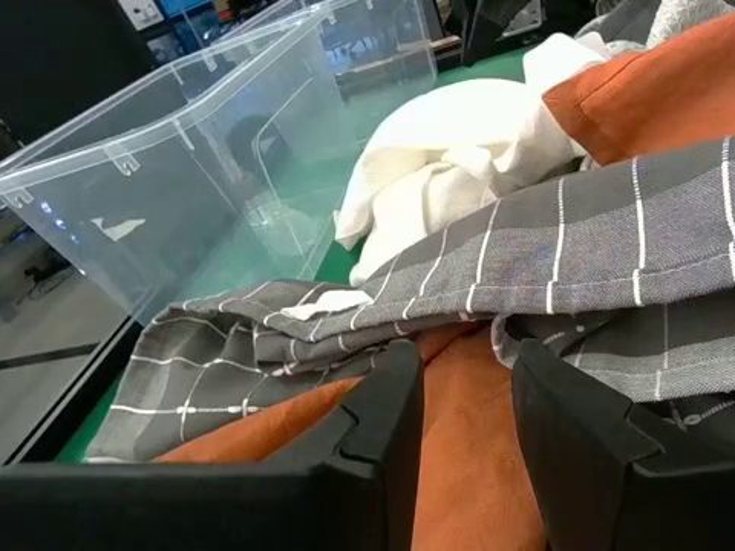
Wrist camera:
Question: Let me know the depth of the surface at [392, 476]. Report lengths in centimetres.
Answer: 6 centimetres

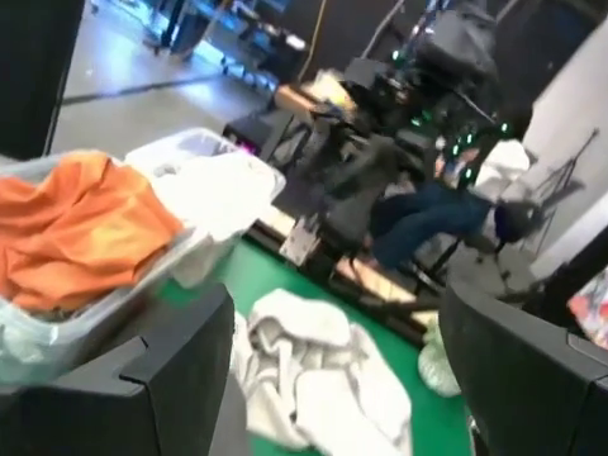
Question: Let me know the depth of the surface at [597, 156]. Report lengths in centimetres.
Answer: 378 centimetres

